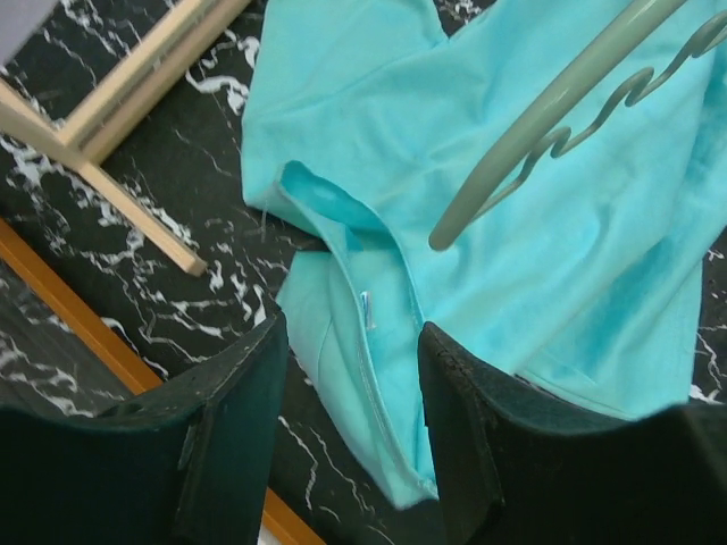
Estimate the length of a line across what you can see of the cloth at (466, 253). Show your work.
Actual size: about 28.2 cm
Edge pixels: (299, 253), (703, 253)
Size in the image = 703 - 299 = 404 px
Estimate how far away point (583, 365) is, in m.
0.30
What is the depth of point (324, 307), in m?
0.31
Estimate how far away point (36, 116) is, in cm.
35.5
